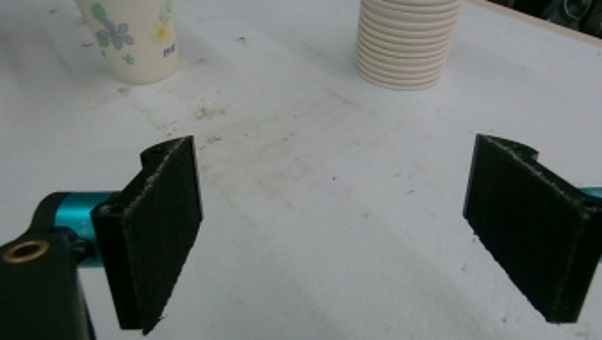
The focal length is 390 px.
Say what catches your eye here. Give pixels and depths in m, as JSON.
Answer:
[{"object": "single cup", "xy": [127, 22], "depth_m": 0.263}]

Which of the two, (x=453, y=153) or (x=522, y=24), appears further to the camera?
(x=522, y=24)

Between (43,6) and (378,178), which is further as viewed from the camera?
(43,6)

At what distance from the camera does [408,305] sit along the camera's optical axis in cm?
17.1

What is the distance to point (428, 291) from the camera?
17.6 cm

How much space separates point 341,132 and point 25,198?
0.624ft

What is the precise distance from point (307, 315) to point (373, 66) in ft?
0.655

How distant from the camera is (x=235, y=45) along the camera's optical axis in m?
0.348

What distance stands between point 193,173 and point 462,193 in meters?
0.167

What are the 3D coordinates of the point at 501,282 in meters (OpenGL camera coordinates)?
(0.094, -0.053, -0.180)

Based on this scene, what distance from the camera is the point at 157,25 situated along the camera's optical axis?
27.5 cm

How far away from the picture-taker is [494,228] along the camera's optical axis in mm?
97

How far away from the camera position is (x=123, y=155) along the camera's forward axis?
0.240 meters

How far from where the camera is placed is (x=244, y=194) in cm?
21.7

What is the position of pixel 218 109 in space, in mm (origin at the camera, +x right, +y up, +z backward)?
(-59, 43, -277)

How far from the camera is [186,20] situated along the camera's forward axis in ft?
1.266

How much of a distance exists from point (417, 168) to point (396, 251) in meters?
0.065

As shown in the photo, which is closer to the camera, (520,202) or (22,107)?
(520,202)
